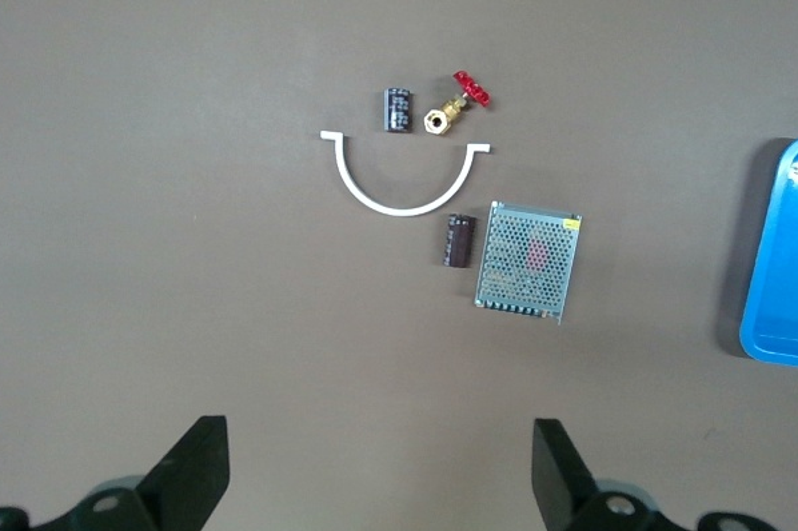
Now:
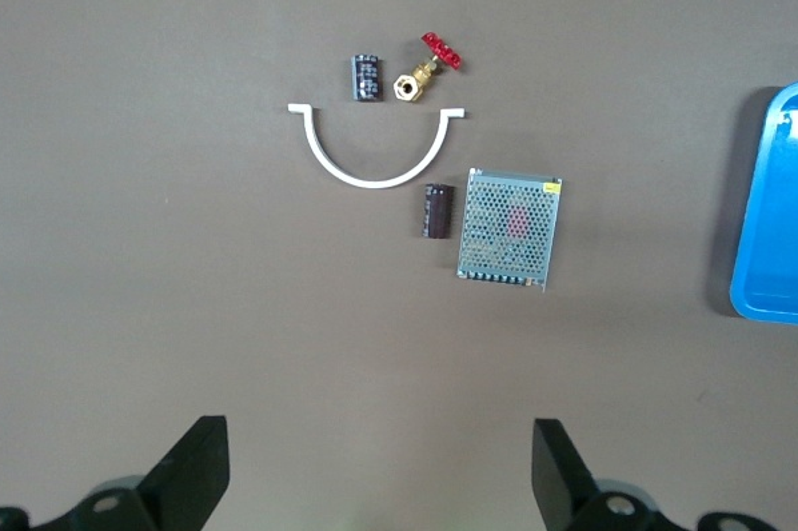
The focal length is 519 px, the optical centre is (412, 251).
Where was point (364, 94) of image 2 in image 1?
[395, 125]
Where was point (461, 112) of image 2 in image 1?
[486, 147]
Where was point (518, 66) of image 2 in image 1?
[543, 106]
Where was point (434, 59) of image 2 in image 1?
[464, 96]
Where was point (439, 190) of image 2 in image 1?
[462, 220]
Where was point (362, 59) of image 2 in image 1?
[395, 92]
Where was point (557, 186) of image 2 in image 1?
[576, 222]
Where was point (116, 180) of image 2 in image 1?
[148, 195]
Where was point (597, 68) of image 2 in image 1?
[618, 112]
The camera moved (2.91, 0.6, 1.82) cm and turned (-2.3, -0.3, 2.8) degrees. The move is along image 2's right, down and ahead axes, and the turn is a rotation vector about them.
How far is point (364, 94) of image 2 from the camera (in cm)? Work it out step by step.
In image 1: (395, 125)
Lens distortion: small
With the camera's turn undone = (395, 125) rotated by (2.3, 0.3, -2.8) degrees = (391, 104)
Disparity in x = 391 - 364 = 27 px
Pixels from centre = 391 - 412 = -21 px
Depth = (focal length × move right - pixels from centre × move ahead) / disparity = (519 × 2.91 - (-21) × 1.82) / 27 = (1510.29 - (-38.22)) / 27 = 1548.51 / 27 = 57.4 cm
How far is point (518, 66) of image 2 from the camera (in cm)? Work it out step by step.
In image 1: (543, 106)
Lens distortion: small
With the camera's turn undone = (543, 106) rotated by (2.3, 0.3, -2.8) degrees = (540, 77)
Disparity in x = 540 - 518 = 22 px
Pixels from centre = 540 - 412 = 128 px
Depth = (focal length × move right - pixels from centre × move ahead) / disparity = (519 × 2.91 - 128 × 1.82) / 22 = (1510.29 - 232.96) / 22 = 1277.33 / 22 = 58.1 cm
